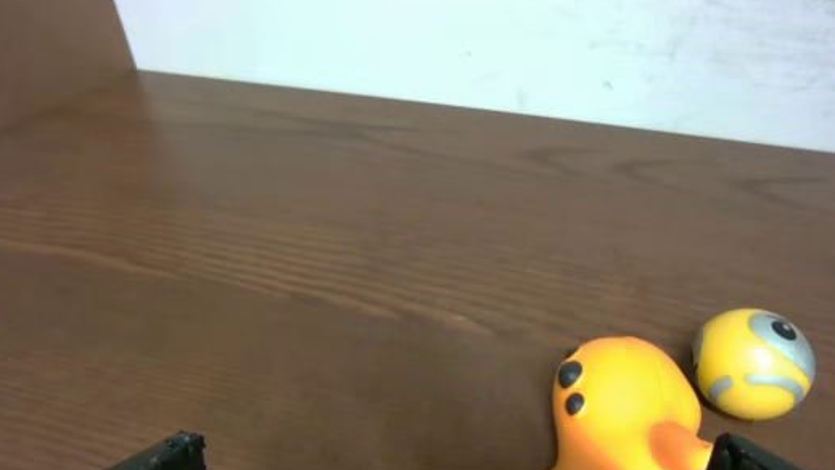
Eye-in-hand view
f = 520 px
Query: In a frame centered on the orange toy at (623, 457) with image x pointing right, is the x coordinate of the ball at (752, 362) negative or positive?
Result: positive
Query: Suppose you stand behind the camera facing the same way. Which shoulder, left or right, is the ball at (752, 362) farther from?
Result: left
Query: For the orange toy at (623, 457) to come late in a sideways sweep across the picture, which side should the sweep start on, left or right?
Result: left
